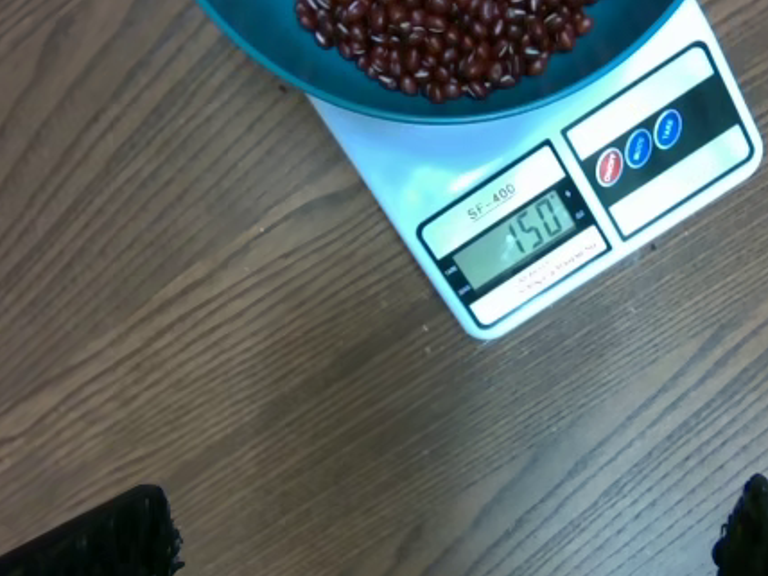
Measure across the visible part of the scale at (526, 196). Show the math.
Real size: about 15.2 cm
Opposite edges: (395, 225), (708, 25)
Apparent size = sqrt((708 - 395)^2 + (225 - 25)^2) = 371 px
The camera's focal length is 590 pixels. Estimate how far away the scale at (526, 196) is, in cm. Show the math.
Depth = focal length * real size / apparent size = 590 * 15.2 / 371 = 24.2 cm
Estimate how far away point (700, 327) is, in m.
0.280
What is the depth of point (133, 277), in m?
0.272
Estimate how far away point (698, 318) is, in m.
0.279
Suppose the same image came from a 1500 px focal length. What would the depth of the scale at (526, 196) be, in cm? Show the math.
Depth = focal length * real size / apparent size = 1500 * 15.2 / 371 = 61.5 cm
